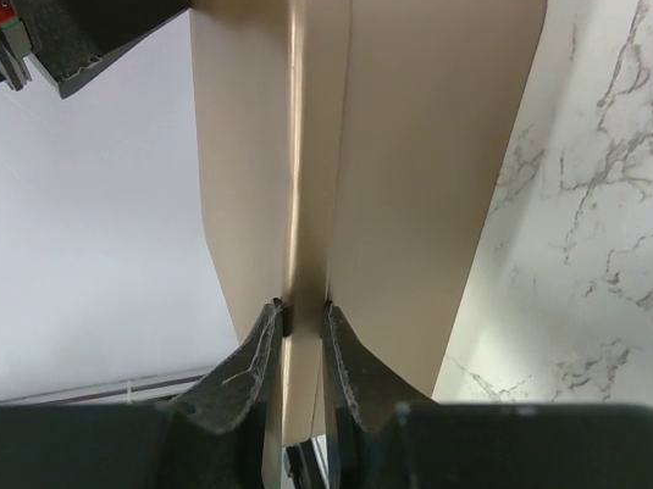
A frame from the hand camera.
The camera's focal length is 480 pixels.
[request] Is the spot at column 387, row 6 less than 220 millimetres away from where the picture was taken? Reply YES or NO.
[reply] YES
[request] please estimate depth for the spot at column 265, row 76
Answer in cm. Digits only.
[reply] 12.7
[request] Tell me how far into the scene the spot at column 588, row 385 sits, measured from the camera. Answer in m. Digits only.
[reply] 0.120
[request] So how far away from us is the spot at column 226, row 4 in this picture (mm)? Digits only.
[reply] 164
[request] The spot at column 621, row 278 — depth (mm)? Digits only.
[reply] 108
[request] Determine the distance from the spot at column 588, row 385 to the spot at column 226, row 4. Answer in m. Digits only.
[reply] 0.161
